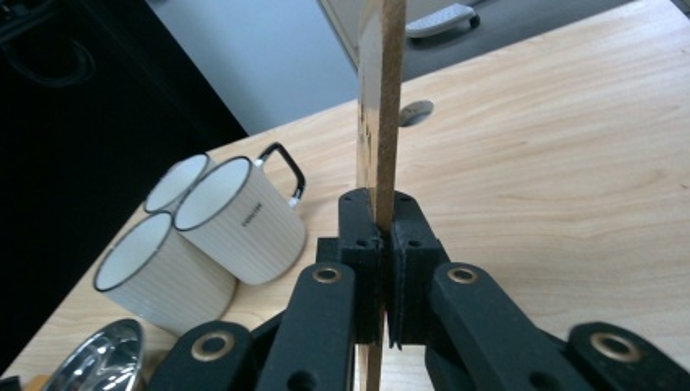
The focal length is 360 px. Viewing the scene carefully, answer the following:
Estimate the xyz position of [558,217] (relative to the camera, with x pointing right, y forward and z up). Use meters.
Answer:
(0.146, 0.239, -0.015)

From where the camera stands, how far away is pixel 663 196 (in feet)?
0.703

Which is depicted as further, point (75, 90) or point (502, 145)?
point (75, 90)

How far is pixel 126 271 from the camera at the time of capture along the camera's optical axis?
1.100 feet

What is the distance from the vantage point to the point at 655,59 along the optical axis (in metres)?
0.290

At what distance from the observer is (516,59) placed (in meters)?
0.388

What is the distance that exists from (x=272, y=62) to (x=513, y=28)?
1111 mm

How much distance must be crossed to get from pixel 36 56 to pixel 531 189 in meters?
1.697

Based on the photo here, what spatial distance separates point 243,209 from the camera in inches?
11.34

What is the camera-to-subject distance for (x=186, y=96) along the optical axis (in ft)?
5.152

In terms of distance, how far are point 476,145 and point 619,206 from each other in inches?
5.05

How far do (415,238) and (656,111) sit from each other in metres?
0.284

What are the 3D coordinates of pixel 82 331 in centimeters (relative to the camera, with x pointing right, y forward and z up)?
(-34.0, 45.5, -17.7)

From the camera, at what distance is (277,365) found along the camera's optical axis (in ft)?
0.163

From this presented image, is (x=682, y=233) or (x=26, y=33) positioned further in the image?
(x=26, y=33)

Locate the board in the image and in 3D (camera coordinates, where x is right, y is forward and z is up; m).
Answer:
[381, 98], at (0.008, 0.076, 0.021)

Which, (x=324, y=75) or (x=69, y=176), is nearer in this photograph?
(x=69, y=176)

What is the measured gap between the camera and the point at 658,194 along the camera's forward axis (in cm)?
21.6
